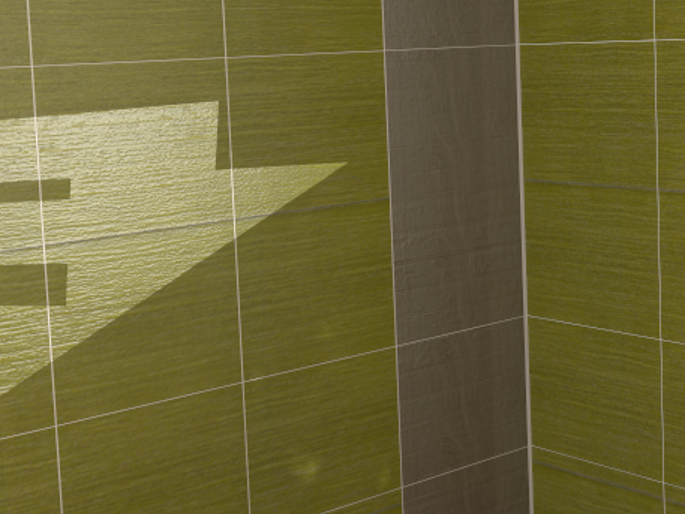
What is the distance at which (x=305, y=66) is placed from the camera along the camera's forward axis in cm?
351

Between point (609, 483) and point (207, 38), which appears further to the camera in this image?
point (609, 483)

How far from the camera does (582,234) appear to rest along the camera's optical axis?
153 inches

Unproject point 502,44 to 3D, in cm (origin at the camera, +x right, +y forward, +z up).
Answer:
(48, 395, 64)

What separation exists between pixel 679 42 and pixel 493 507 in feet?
5.04

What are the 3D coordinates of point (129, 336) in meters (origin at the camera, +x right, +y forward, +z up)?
(-0.51, 3.27, -0.19)

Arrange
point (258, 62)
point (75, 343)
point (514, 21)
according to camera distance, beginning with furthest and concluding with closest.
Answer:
point (514, 21)
point (258, 62)
point (75, 343)

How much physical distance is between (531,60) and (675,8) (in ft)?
1.84

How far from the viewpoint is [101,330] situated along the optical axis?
10.6ft

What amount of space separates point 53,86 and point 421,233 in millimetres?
1207

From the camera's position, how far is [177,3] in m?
3.25

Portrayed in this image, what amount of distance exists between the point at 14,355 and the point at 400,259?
3.82ft

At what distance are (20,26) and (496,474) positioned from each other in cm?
201

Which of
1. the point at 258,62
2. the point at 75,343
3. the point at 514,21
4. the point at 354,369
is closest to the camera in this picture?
the point at 75,343

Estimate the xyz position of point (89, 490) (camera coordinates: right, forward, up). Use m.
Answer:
(-0.60, 3.25, -0.55)

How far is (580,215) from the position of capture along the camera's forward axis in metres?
3.89

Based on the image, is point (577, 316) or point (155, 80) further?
point (577, 316)

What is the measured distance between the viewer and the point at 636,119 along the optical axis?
3.67 meters

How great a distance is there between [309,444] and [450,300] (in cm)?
62

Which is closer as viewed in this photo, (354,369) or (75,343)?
(75,343)

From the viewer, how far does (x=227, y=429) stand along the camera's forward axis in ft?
11.4

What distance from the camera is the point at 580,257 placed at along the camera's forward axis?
3.91 meters

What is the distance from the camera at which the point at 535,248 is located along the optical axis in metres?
4.05
